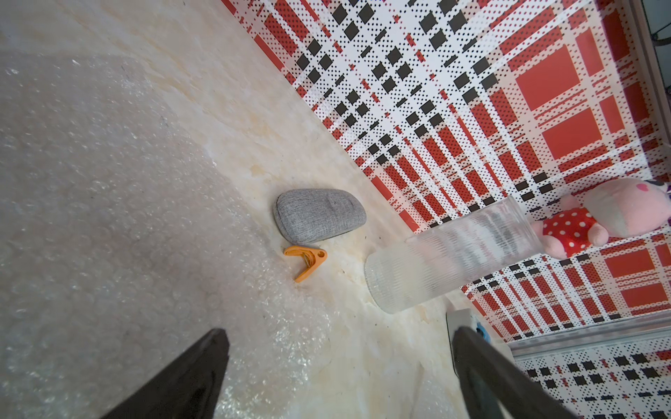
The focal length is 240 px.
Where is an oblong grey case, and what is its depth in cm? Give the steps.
Position in the image: (315, 214)
Endpoints: (312, 189), (326, 238)
Apparent size = √((326 − 312)² + (238 − 189)²) = 51 px
Actual size ≈ 5.7 cm
Depth = focal length × actual size / apparent size = 240 × 5.7 / 51 = 26.8 cm
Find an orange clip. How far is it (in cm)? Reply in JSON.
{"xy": [315, 256], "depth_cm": 26.1}
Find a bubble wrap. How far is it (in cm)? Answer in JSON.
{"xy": [138, 258], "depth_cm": 15.5}
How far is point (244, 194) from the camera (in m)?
0.24
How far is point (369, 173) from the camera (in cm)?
57.7
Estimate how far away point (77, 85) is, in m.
0.18
